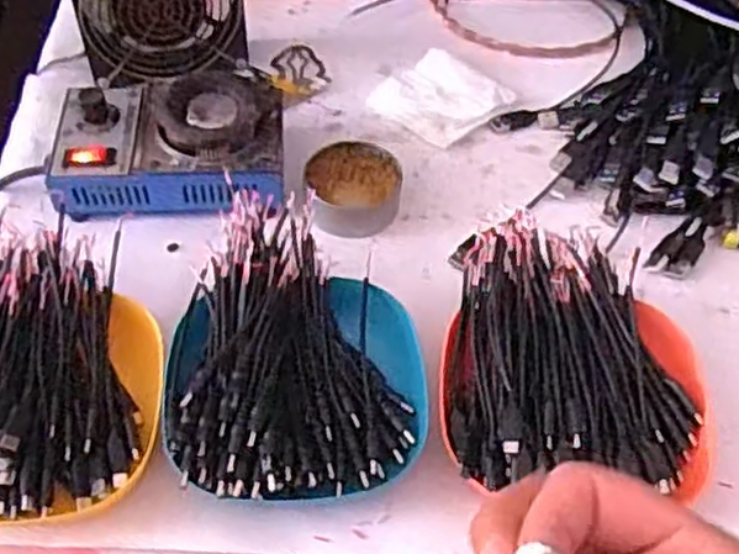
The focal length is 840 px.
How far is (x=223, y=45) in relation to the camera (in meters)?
0.637

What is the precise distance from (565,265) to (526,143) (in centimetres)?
15.5

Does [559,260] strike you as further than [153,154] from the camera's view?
No

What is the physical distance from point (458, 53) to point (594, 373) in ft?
1.041

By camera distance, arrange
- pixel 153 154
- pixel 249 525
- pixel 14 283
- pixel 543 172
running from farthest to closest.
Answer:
1. pixel 543 172
2. pixel 153 154
3. pixel 14 283
4. pixel 249 525

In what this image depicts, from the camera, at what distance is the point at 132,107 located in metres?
0.564

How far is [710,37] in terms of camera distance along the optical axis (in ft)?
2.063

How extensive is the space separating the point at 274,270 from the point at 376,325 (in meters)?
0.066

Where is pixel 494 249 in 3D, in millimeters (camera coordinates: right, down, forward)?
(71, -15, 489)

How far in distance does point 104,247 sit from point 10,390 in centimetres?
10.4

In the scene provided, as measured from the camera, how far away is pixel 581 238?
50.1cm

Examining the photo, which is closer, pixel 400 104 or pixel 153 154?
pixel 153 154

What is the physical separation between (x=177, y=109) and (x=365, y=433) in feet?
0.819

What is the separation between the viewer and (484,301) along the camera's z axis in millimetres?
472

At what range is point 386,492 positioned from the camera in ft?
1.412

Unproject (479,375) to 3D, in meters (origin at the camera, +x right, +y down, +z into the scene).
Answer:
(0.059, 0.053, 0.452)

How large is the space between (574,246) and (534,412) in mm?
118

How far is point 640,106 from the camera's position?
1.951 feet

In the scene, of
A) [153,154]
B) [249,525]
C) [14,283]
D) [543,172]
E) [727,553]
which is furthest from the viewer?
[543,172]

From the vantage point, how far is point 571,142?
59.9cm

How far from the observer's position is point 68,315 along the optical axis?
0.462m

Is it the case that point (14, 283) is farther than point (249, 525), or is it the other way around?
point (14, 283)

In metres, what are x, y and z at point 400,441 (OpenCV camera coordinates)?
(0.016, 0.086, 0.439)
